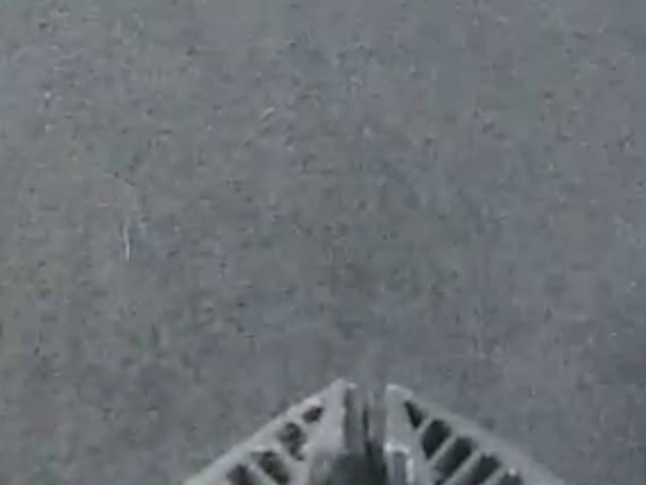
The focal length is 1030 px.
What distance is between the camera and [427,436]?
124mm

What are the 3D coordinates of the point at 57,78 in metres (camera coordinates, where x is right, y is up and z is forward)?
(-0.057, 0.036, 0.236)

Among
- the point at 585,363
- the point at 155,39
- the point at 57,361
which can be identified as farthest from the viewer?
the point at 155,39

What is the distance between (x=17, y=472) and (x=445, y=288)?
3.42 inches

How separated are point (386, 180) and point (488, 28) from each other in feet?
0.13

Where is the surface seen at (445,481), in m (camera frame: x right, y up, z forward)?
(0.014, -0.027, 0.115)

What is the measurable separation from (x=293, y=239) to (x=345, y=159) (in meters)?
0.02

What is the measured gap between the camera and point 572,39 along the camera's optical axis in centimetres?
21.2

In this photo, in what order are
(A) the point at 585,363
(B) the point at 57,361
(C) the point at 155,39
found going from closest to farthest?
1. (A) the point at 585,363
2. (B) the point at 57,361
3. (C) the point at 155,39

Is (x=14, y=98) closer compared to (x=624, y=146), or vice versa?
(x=624, y=146)

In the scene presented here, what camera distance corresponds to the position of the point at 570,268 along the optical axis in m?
0.19

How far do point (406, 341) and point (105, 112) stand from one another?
0.279 ft

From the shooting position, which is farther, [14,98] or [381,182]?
[14,98]

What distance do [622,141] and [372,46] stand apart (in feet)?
0.19

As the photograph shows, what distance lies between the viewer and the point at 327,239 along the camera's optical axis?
0.20 m

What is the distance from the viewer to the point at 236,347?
0.20m

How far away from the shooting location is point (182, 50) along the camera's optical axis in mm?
232

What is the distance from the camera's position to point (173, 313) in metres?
0.21

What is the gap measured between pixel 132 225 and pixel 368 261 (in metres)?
0.05

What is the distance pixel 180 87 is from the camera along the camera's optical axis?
22.8 cm

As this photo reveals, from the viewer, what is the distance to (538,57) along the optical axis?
212mm

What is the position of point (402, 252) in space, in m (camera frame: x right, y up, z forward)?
(0.015, -0.002, 0.200)

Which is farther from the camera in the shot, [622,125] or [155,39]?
[155,39]
